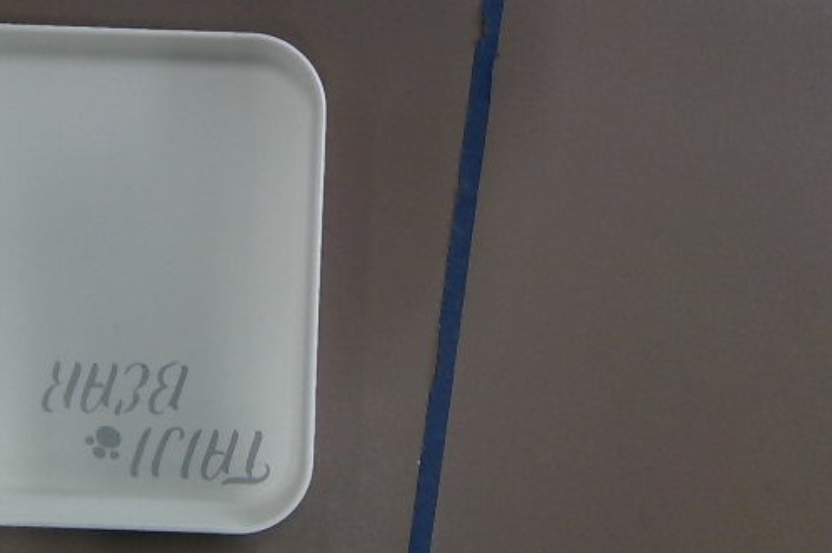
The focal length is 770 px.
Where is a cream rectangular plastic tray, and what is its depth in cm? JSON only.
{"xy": [47, 232], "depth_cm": 35.2}
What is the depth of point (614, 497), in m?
0.361
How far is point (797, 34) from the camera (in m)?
0.354
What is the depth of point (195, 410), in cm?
35.6
